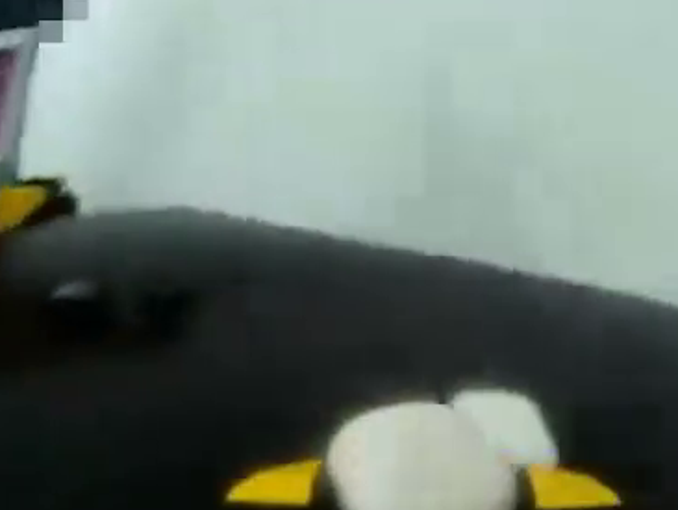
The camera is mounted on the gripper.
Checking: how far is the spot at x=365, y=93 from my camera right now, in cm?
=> I'd estimate 62.9 cm.
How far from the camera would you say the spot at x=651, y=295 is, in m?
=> 0.439 m or so.
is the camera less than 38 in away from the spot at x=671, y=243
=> yes
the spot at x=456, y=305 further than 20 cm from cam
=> yes
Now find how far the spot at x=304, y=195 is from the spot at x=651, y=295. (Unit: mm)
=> Roughly 610 mm in a straight line.
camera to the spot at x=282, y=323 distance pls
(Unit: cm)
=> That's 29.0 cm.
